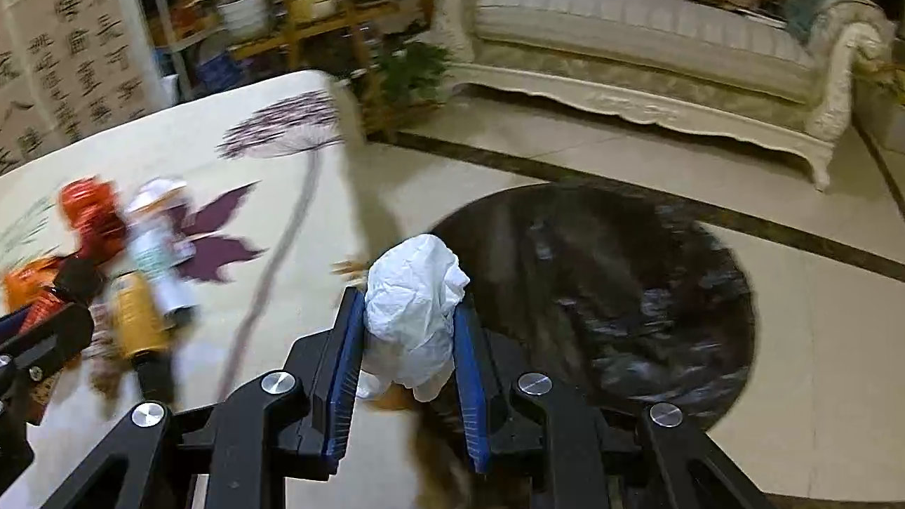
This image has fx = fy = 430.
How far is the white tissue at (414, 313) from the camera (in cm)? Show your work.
Real size ≈ 4.3 cm
Edges: (409, 387), (421, 235)
Size in the image = √((421 − 409)² + (387 − 235)²) = 152 px
Distance = focal length × real size / size in the image = 430 × 4.3 / 152 = 12.2 cm
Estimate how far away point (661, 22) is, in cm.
114.6
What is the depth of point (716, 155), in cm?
126.8
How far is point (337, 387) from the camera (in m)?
0.081
